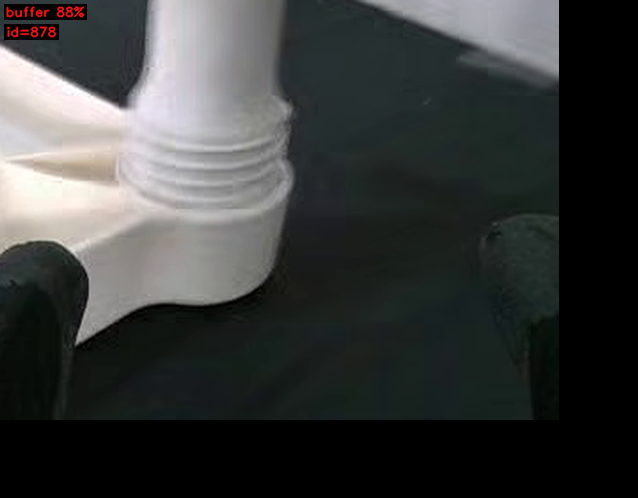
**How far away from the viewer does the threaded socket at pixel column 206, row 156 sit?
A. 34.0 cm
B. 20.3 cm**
B.

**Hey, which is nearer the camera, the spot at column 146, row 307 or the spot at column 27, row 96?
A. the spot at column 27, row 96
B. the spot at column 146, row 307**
B.

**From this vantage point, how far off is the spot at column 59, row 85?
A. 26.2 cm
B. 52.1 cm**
A.

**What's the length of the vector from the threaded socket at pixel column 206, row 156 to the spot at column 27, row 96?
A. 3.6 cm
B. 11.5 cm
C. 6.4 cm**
B.

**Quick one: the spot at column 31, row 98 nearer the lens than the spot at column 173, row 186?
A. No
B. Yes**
A.

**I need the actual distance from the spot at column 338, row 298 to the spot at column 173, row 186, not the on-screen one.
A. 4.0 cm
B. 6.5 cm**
B.

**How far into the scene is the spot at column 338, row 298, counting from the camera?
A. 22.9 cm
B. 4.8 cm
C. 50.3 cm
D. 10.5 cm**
A.

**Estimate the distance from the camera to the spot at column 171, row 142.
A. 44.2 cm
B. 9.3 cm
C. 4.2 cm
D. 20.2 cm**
D.

